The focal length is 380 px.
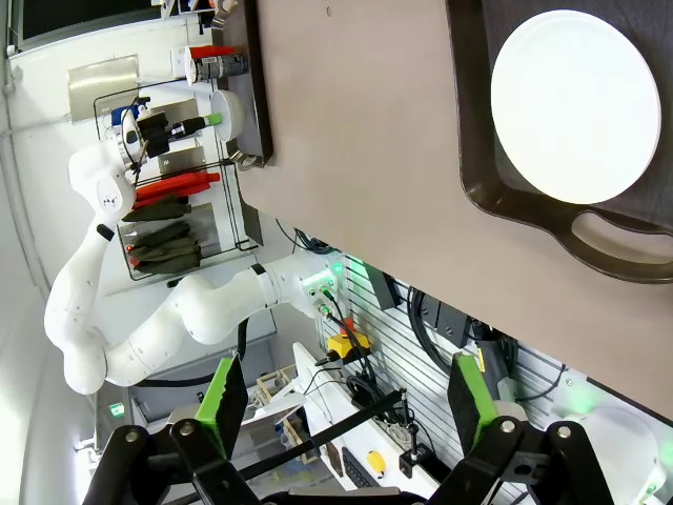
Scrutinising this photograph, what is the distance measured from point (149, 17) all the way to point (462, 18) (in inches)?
173.74

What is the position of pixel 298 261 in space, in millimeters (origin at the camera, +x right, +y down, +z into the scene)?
(-111, 1, 966)

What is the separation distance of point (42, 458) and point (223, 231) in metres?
3.512

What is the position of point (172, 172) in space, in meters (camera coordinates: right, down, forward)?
(-2.080, -1.096, 4.311)

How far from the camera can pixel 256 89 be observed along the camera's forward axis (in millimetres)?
651

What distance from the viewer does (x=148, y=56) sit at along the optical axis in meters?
3.455

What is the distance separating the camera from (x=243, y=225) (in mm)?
4935

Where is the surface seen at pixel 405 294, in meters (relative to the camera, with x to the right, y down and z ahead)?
(0.125, 0.065, 0.744)

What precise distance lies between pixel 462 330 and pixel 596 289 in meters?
0.363

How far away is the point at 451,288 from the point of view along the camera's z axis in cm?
40.0

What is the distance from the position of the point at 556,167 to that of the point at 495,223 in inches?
4.94

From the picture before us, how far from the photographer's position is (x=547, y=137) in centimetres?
19.8

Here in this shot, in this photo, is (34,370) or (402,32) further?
(34,370)

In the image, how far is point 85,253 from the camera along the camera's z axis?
2.265 ft

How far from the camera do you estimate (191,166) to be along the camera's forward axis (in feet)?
14.451

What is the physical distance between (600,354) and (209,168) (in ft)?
15.662

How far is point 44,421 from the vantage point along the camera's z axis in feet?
9.085

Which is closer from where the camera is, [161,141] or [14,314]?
[161,141]

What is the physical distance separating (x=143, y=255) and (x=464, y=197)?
4.480 m

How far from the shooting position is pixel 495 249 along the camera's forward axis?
33.0 cm

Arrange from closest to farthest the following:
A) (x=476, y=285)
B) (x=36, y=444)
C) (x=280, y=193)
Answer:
(x=476, y=285)
(x=280, y=193)
(x=36, y=444)

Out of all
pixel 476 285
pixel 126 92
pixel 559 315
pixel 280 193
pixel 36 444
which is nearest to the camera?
pixel 559 315

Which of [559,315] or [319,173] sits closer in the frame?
[559,315]
